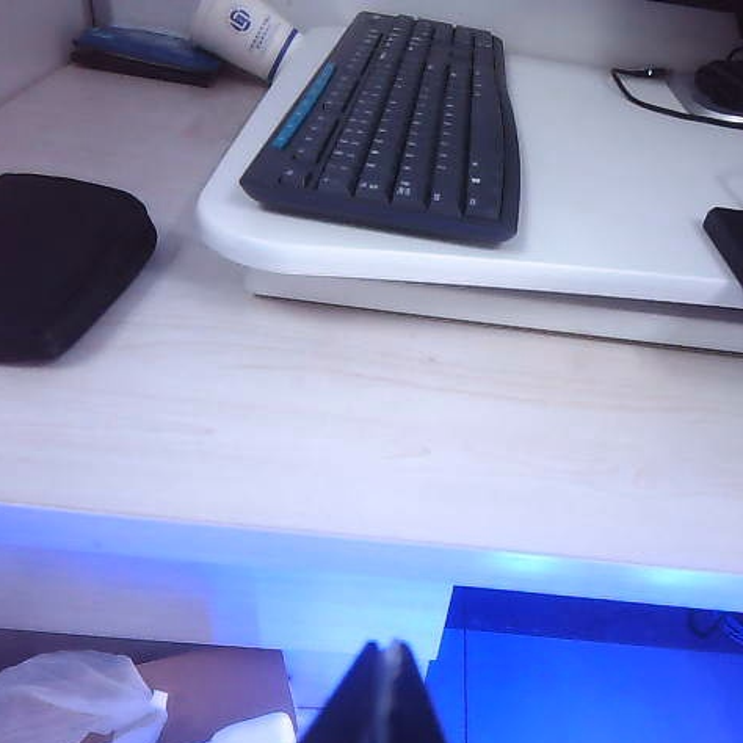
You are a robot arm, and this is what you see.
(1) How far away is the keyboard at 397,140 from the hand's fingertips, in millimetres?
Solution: 414 millimetres
